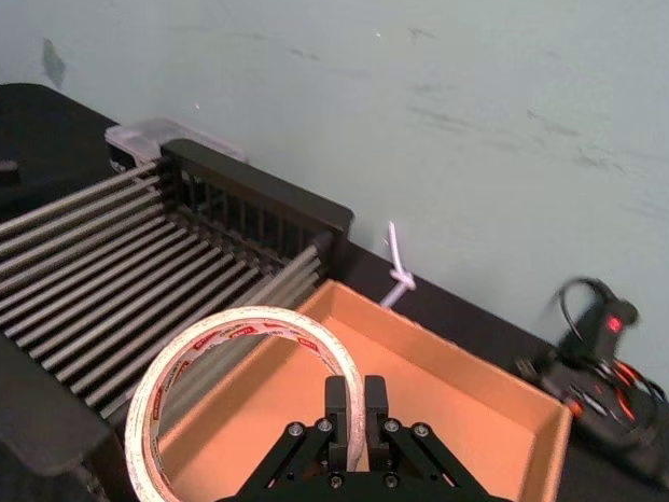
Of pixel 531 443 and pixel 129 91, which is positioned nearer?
pixel 531 443

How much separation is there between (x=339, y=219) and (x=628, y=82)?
8.64 inches

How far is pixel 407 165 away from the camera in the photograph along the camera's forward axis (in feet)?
1.31

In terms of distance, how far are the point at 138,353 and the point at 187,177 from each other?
19.9 centimetres

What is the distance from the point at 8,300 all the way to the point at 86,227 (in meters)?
0.08

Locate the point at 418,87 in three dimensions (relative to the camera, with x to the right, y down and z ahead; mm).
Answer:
(71, -138, 360)

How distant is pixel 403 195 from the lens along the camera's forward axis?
1.364 feet

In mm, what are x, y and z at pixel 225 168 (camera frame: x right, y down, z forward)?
(-101, -77, 397)

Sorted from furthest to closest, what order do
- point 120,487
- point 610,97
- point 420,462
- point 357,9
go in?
point 357,9 → point 610,97 → point 120,487 → point 420,462

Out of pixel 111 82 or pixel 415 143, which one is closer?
pixel 415 143

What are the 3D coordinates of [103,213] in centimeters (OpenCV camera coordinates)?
(-21.5, -3.5, 39.7)

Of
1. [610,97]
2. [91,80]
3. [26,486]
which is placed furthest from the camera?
[91,80]

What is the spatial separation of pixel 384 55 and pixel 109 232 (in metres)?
0.30

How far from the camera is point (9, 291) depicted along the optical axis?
0.34 meters

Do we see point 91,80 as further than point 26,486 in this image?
Yes

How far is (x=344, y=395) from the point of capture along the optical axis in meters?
0.16

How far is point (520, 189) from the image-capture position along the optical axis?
13.62 inches

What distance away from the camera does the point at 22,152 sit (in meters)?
0.56

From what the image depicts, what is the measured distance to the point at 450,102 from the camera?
34.9cm

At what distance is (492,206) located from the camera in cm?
36.6

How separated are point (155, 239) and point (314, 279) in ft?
0.60

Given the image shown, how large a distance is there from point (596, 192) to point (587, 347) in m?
0.12

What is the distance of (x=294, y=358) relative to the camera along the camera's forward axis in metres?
0.34
